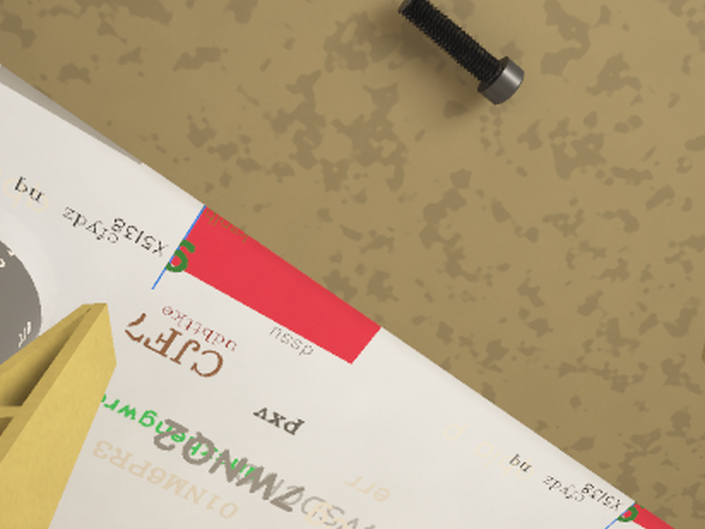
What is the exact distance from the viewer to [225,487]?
0.290 meters

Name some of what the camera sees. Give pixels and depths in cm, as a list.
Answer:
- bolt (464, 48): 20.4 cm

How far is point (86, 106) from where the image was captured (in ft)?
0.719

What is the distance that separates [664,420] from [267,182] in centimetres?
16.8

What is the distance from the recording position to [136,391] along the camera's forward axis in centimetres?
26.8

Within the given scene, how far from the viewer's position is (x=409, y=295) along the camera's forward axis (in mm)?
250

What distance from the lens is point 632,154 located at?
0.751ft

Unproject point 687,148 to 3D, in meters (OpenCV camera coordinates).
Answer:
(0.101, -0.035, 0.228)

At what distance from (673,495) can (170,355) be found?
0.198 meters

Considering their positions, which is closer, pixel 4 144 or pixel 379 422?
pixel 4 144

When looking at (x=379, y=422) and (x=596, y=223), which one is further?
(x=379, y=422)

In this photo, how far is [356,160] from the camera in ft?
0.749

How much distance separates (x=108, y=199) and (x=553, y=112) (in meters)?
0.140

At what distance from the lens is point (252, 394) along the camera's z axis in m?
0.269

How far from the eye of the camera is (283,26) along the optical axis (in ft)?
0.687

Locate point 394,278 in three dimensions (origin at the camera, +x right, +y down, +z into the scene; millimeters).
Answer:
(14, 5, 247)

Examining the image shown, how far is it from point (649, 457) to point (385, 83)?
17.4 cm
